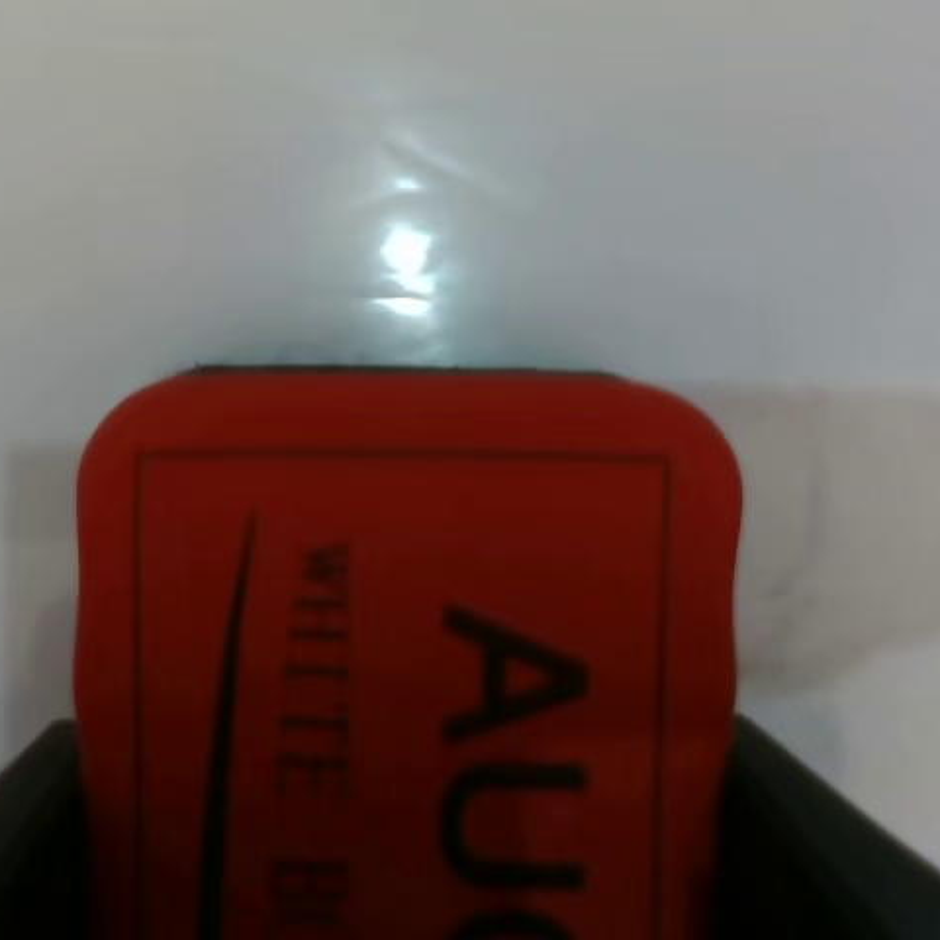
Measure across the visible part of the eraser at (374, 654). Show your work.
True size ≈ 5.0 cm
Edge pixels: (77, 654), (733, 654)
Apparent size = 733 − 77 = 656 px
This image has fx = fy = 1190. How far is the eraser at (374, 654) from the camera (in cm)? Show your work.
Depth = focal length × true size / apparent size = 1190 × 5.0 / 656 = 9.1 cm
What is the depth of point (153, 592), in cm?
9.0
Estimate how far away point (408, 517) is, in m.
0.089
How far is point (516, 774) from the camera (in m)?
0.091
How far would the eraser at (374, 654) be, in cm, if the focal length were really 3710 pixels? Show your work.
Depth = focal length × true size / apparent size = 3710 × 5.0 / 656 = 28.3 cm
